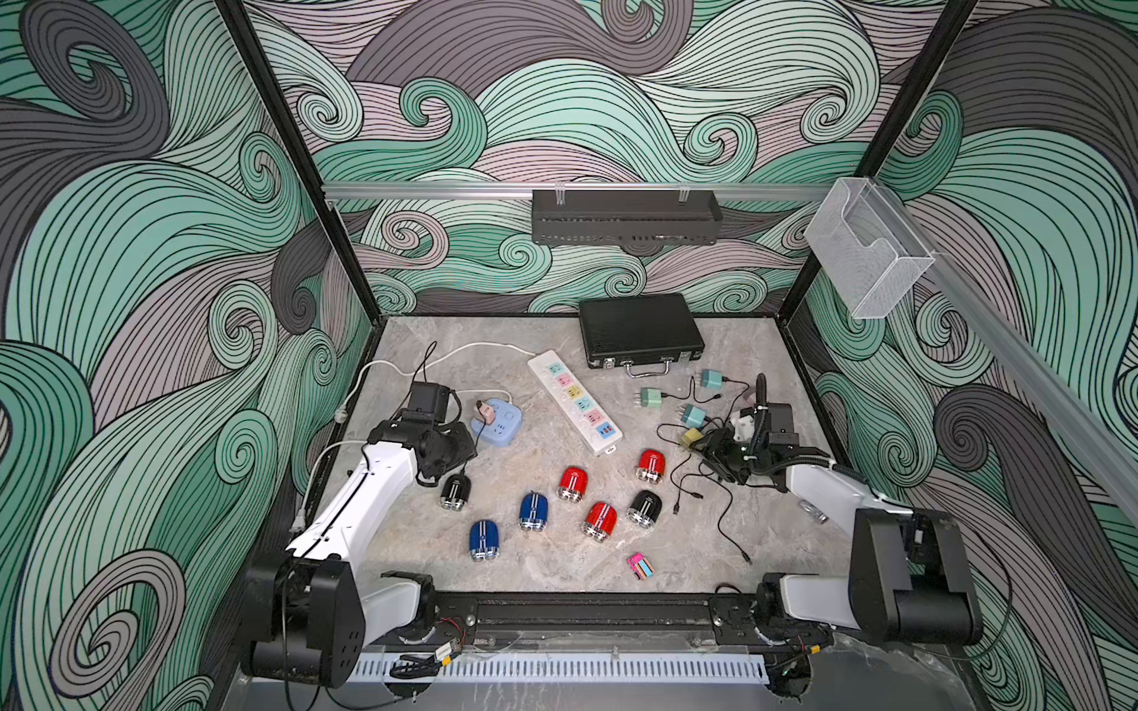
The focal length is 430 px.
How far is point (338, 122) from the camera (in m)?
0.874
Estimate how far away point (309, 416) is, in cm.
96.6
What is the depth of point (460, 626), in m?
0.735
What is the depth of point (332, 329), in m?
1.063
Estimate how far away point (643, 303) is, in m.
1.216
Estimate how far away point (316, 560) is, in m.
0.423
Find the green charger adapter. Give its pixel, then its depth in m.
(651, 398), 1.034 m
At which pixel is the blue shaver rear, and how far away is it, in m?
(533, 506), 0.856 m
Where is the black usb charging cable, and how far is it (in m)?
(692, 394), 1.056 m
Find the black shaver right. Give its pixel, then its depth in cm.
(645, 509), 84.7 cm
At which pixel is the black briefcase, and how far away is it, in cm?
(645, 345), 107.9 cm
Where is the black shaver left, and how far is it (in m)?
(456, 493), 0.871 m
